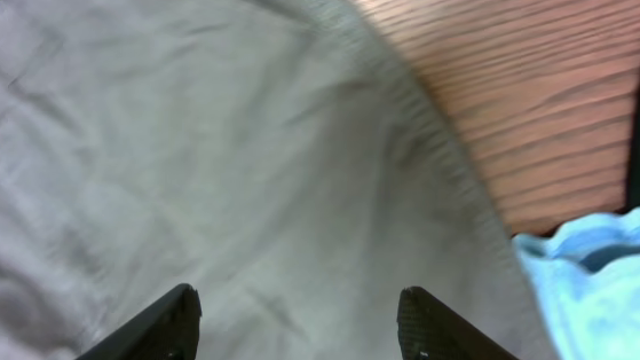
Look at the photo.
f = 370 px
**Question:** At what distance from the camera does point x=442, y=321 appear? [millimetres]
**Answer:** 73 mm

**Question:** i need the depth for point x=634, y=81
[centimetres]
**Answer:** 17.3 cm

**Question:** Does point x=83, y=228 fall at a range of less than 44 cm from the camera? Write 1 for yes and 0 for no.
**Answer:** 1

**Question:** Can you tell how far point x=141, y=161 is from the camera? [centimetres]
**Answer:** 23.7 cm

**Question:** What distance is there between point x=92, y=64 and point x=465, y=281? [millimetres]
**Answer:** 262 mm

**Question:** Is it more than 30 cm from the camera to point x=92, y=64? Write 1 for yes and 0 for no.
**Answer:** 0

